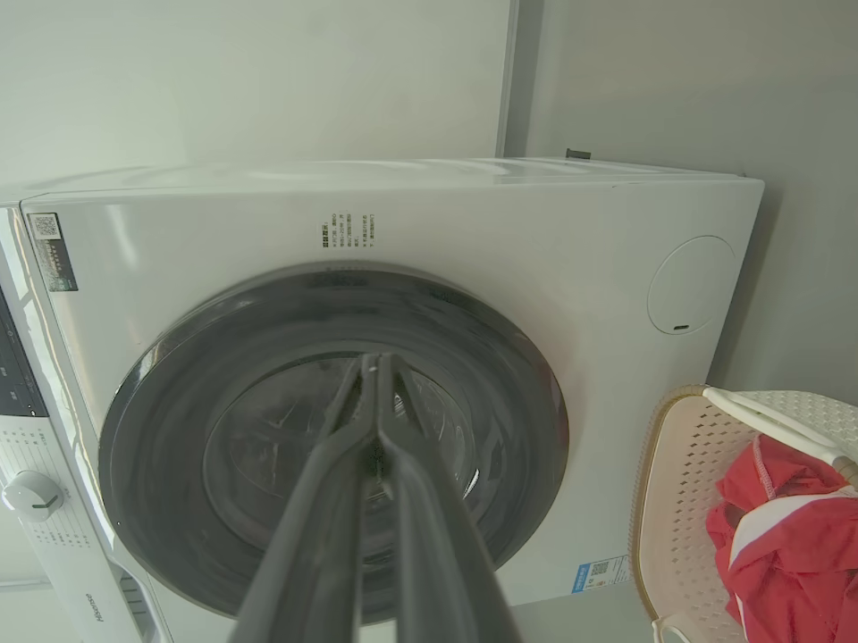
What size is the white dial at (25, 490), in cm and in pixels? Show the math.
True span ~ 5.7 cm
Opposite edges: (11, 479), (53, 511)
Apparent span = sqrt((53 - 11)**2 + (511 - 479)**2) = 53 px
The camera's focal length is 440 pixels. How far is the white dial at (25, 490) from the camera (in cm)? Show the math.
Distance from the camera = focal length * true span / apparent span = 440 * 5.7 / 53 = 47.3 cm
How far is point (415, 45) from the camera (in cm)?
86.5
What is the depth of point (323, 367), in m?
0.468
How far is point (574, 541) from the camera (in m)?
0.605
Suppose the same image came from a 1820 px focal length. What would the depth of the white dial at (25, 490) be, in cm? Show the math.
Distance from the camera = focal length * true span / apparent span = 1820 * 5.7 / 53 = 195.7 cm
